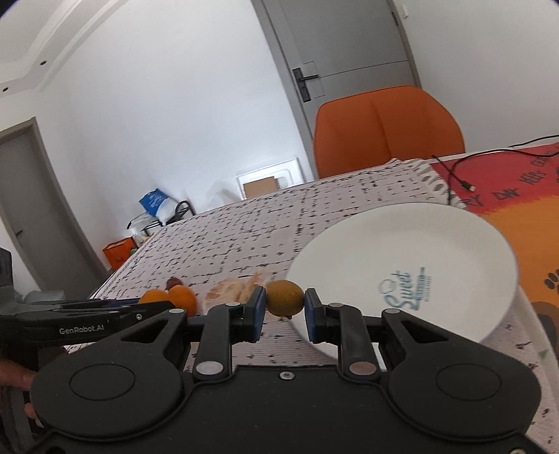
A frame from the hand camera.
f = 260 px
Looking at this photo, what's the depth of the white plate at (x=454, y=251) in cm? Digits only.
21.5

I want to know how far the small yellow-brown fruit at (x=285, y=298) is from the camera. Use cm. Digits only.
12.9

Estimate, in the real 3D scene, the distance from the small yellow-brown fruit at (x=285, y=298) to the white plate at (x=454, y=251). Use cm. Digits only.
18.5

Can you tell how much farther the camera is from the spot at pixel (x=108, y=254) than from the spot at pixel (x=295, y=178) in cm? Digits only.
46.9

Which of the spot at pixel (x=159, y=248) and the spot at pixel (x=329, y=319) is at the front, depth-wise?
spot at pixel (x=329, y=319)

